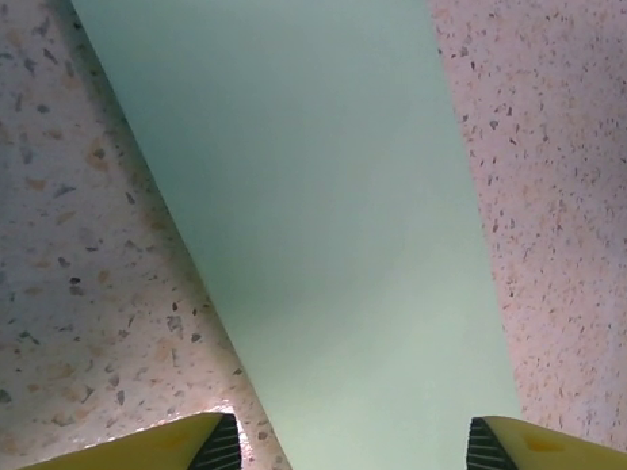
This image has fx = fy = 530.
How far ahead of the fingertips is the paper at (267, 49), measured along the gripper's pointing direction? -> 0.060 metres
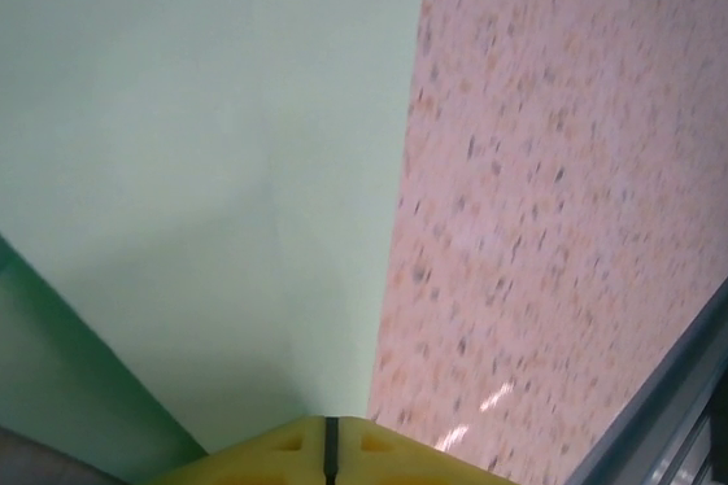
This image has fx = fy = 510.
How far ahead of the fingertips is the white glint at (452, 438), measured along the gripper's pointing direction? -> 0.023 metres
